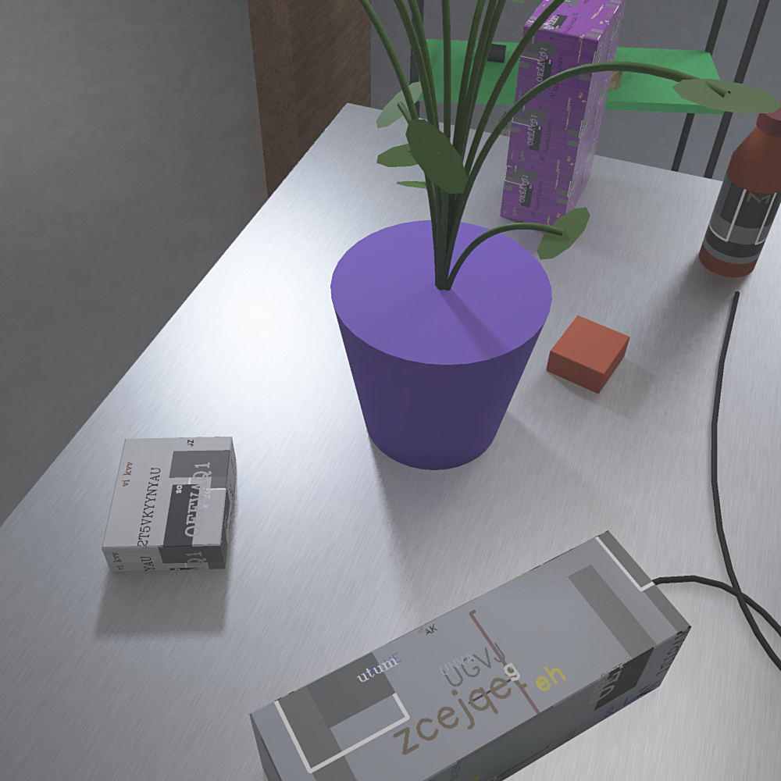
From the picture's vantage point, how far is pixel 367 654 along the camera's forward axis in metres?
0.447

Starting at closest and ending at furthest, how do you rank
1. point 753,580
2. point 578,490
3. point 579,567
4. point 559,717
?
point 559,717
point 579,567
point 753,580
point 578,490

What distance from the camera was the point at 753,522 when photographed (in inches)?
23.32

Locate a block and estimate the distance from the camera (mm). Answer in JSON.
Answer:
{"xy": [587, 354], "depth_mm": 668}

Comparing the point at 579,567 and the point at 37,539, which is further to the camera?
the point at 37,539

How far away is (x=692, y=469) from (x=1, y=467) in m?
1.204

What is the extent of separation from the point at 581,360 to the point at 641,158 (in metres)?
1.628

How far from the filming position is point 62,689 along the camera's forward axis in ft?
1.664

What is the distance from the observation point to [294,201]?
834 millimetres

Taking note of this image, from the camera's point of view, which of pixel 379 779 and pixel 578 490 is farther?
pixel 578 490

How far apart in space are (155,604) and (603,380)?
35.4 centimetres

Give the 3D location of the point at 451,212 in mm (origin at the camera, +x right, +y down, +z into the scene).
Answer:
(35, -104, 519)

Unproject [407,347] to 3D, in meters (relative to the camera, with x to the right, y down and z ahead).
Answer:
(0.010, -0.025, 0.522)

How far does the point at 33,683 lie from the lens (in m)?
0.509

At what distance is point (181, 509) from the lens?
559 millimetres

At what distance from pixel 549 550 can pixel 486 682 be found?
154mm

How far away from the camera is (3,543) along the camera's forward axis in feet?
1.881

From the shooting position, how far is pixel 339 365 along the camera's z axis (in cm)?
68.8
